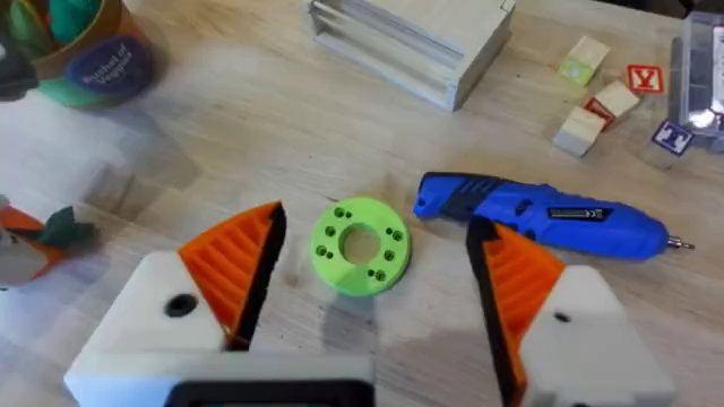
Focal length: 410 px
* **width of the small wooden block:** 0.03 meters
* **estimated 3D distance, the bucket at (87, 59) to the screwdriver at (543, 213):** 0.43 meters
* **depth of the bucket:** 0.39 meters
